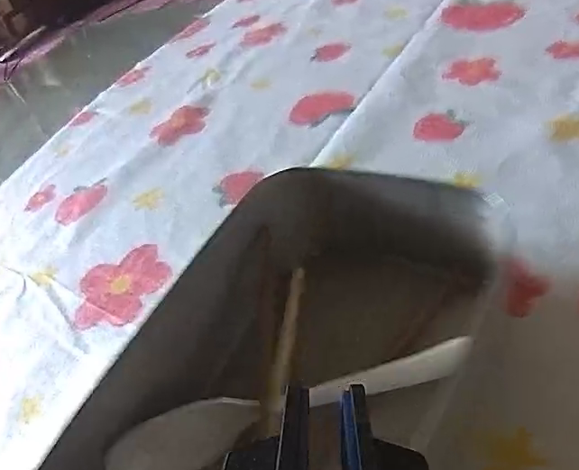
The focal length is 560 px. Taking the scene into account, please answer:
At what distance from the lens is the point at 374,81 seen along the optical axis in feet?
1.38

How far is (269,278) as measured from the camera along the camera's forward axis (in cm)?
27.7

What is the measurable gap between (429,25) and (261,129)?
0.20m

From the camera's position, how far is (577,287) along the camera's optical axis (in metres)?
0.23

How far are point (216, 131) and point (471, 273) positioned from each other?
10.12 inches

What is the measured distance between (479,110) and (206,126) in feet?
0.71

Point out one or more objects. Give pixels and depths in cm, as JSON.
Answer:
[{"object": "wooden chopstick", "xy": [284, 342], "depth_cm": 25.2}, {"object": "white ceramic spoon", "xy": [179, 438], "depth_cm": 20.6}]

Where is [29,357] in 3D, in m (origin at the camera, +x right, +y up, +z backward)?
(-0.158, -0.072, -0.305)

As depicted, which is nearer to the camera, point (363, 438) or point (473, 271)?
point (363, 438)

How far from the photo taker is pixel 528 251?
251 mm

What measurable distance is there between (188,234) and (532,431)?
23.2 centimetres

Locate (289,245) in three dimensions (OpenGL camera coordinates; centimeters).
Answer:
(0.0, -0.5, -28.0)

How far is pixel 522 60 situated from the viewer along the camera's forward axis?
0.39 meters

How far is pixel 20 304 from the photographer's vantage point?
34.7cm

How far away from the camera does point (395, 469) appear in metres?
0.09

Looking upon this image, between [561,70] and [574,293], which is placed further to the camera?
[561,70]

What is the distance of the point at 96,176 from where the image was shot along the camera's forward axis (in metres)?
0.44

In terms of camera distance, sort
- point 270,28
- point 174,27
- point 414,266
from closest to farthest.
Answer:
point 414,266 → point 270,28 → point 174,27
